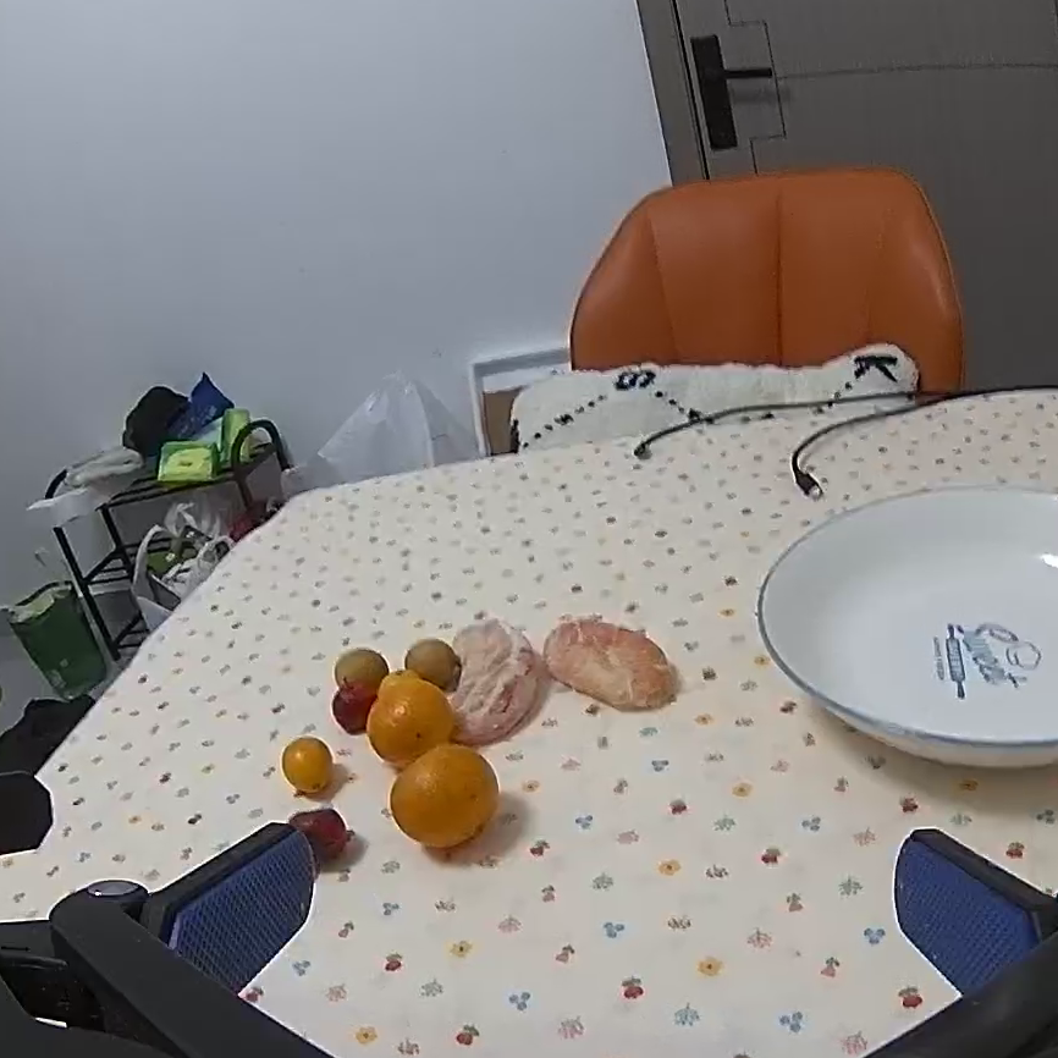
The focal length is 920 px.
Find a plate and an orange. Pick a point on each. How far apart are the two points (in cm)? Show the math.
Plate: at (984, 627), depth ≈ 39.7 cm
Orange: at (447, 792), depth ≈ 33.6 cm
Gap in the image plane ≈ 24.2 cm
Depth gap = 39.7 - 33.6 = 6.1 cm
Straight-line distance = √(gap in the image plane² + depth gap²) = √(24.2² + 6.1²) = 25.0 cm
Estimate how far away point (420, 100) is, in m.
1.63
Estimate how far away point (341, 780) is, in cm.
40.3
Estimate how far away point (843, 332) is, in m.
0.97
